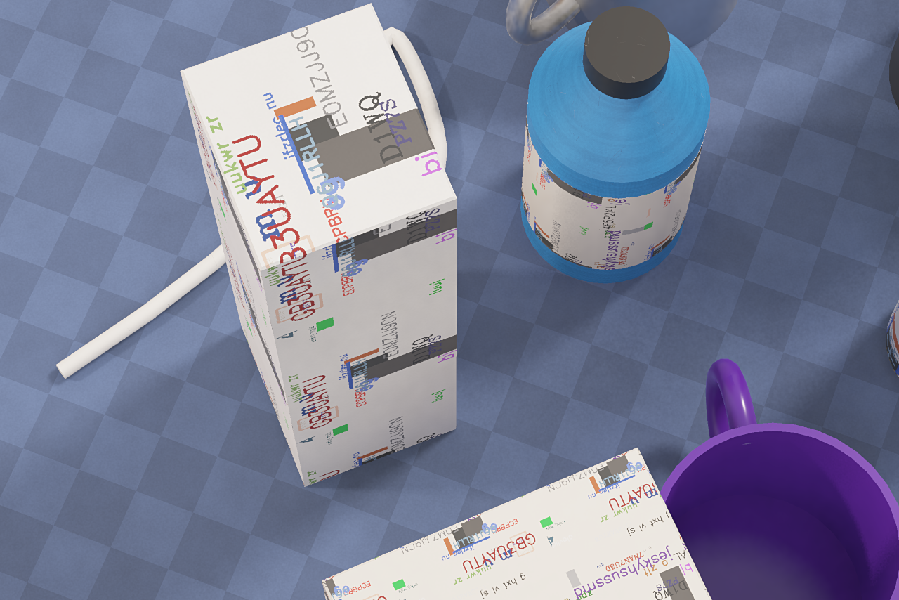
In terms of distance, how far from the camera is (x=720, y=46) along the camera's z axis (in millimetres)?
980

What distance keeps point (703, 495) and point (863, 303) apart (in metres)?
0.111

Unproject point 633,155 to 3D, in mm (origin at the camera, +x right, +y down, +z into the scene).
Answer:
(66, -52, 843)

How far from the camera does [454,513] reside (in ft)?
2.977

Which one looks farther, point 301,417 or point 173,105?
point 173,105

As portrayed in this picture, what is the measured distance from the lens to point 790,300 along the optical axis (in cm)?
93.9

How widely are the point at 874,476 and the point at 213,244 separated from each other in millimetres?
287

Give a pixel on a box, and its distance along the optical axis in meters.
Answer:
(333, 238), 0.703 meters

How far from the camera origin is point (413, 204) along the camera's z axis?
70.7 centimetres

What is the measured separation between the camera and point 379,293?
2.475 feet

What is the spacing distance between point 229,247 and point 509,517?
0.152 metres

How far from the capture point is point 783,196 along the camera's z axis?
0.955m

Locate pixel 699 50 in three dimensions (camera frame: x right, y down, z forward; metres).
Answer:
(0.104, -0.104, 0.979)

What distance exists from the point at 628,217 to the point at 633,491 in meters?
0.170

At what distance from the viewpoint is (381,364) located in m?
0.817

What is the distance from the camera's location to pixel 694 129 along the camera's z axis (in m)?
0.852

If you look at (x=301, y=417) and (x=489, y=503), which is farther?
(x=489, y=503)

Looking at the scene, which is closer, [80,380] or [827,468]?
[827,468]
